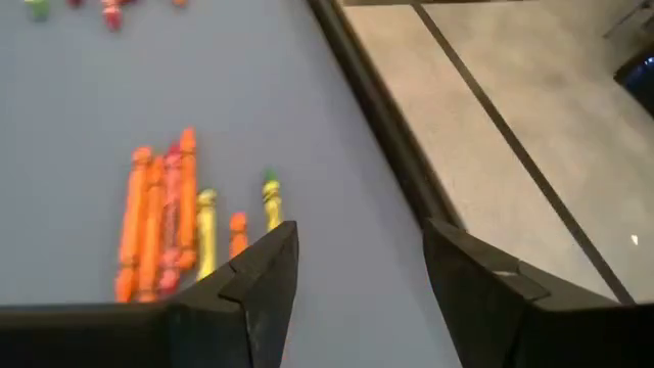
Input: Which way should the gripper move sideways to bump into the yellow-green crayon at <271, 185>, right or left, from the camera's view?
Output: left
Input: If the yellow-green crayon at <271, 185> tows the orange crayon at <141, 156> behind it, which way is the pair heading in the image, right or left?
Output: right
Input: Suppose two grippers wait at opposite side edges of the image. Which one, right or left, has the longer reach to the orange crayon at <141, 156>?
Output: right
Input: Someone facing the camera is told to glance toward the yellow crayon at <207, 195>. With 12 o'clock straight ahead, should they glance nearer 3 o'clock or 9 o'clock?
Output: 3 o'clock
